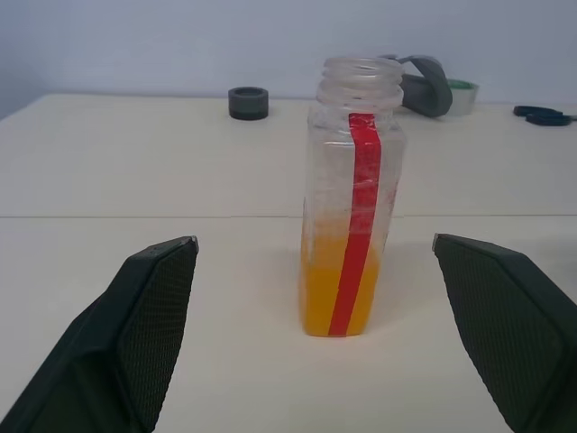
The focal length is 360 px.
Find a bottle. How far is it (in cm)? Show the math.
Pixel: (352, 198)
Edges: (305, 194), (394, 199)
Size in the image = sqrt((394 - 305)^2 + (199 - 194)^2) = 89 px
Actual size ≈ 4.1 cm
Depth = focal length * actual size / size in the image = 360 * 4.1 / 89 = 16.6 cm
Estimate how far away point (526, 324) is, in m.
0.066
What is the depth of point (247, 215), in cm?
32.3
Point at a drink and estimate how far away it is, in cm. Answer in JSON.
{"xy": [343, 289], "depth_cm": 18.8}
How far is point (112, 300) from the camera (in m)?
0.066
